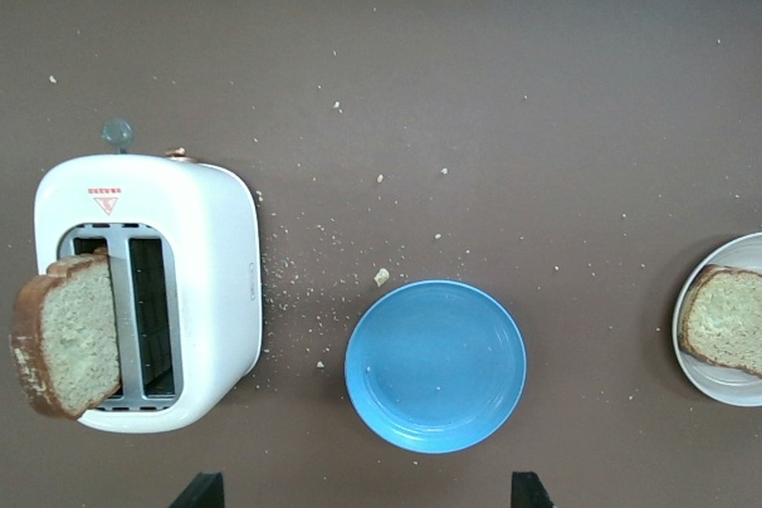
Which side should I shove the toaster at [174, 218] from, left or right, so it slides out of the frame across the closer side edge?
right
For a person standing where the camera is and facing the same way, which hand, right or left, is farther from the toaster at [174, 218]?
right
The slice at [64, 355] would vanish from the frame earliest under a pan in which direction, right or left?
right
